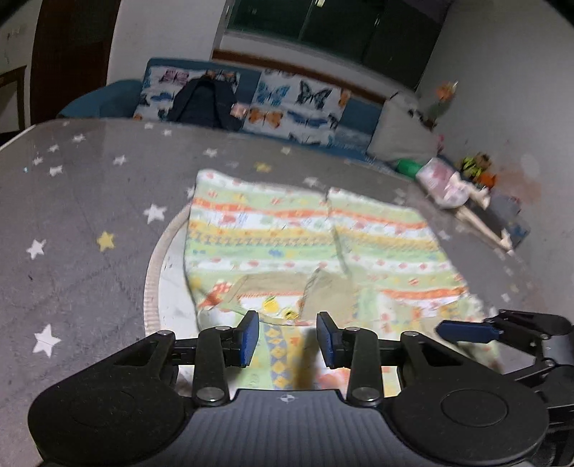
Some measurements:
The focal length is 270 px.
> camera to the grey star-printed table near <89, 215> distance pls
0.21 metres
> So how far is the point at <89, 91> from the point at <236, 194>?
2.19 metres
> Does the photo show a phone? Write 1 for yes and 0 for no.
0
> I'm wondering how far the point at <379, 84> is from the point at <380, 68>.
0.26 metres
